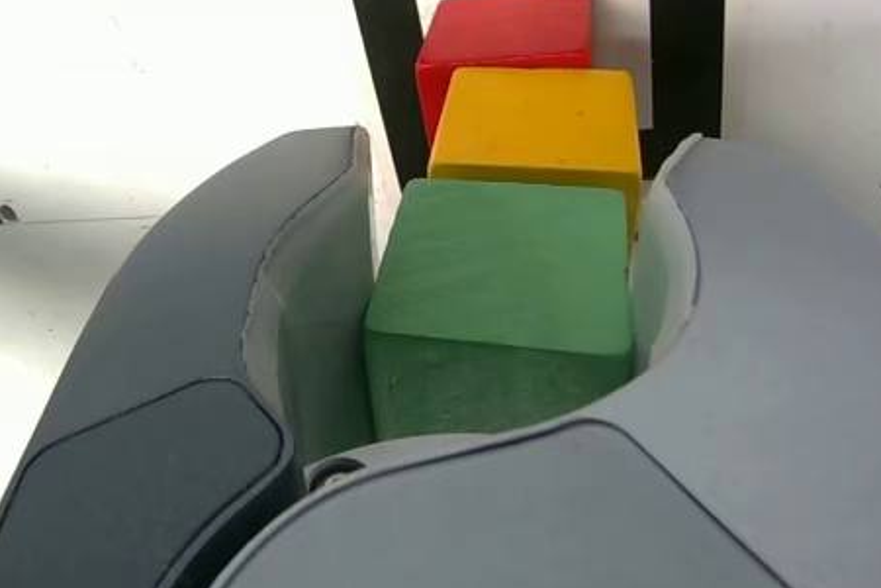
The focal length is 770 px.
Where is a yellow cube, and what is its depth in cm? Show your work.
Position in the image: (531, 126)
Edges: (442, 105), (639, 158)
Size in pixels = sqrt((639 - 442)^2 + (158 - 105)^2) = 204 px
Actual size: about 4.2 cm
Distance from the camera = focal length * actual size / size in pixels = 770 * 4.2 / 204 = 15.9 cm
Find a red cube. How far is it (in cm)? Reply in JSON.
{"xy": [508, 36], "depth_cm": 18.4}
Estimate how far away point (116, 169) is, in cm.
27.8
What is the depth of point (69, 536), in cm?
6.4
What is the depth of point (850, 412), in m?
0.061
